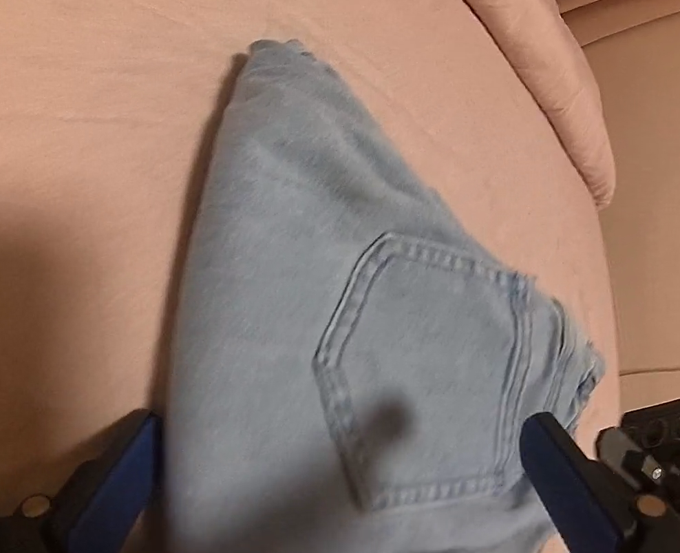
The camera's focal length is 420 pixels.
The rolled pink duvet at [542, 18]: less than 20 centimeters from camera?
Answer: No.
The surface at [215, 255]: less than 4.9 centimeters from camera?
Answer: No.
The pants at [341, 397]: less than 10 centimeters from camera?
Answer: No.
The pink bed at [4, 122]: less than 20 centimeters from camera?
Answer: Yes.
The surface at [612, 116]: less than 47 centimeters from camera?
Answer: No.
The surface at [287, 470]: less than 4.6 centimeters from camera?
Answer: No.
